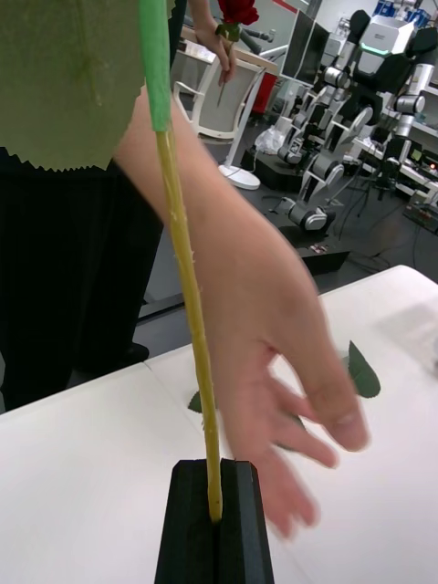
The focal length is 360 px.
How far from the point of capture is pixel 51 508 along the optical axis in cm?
28.9

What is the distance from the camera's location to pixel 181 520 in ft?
0.27

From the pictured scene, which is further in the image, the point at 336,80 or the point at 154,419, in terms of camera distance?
the point at 336,80

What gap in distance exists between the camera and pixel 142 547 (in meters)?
0.29

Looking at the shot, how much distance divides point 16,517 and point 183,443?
155 millimetres

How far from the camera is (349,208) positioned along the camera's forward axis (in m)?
3.82

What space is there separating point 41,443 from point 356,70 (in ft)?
7.62

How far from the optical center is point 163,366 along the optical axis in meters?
0.44

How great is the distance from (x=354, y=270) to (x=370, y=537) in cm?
257.2

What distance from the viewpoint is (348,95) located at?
207.9 cm

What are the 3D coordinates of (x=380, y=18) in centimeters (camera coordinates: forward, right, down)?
(182.8, 84.6, -141.5)

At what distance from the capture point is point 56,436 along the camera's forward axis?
0.33 m

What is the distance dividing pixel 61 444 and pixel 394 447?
40.3 cm

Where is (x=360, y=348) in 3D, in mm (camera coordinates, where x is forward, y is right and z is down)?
(618, 249, 97)

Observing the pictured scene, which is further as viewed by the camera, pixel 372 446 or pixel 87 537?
pixel 372 446

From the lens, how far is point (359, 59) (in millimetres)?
1927

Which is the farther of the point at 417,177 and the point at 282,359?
the point at 417,177

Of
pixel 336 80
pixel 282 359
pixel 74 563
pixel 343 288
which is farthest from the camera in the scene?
pixel 336 80

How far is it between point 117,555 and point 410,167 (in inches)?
137.52

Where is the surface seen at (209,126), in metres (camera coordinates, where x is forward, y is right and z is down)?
(2.799, -0.060, -1.304)

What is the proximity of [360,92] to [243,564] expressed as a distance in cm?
240.5

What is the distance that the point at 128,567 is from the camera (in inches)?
10.82

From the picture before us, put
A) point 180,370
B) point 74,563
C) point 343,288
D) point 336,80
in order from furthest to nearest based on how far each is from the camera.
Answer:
1. point 336,80
2. point 343,288
3. point 180,370
4. point 74,563
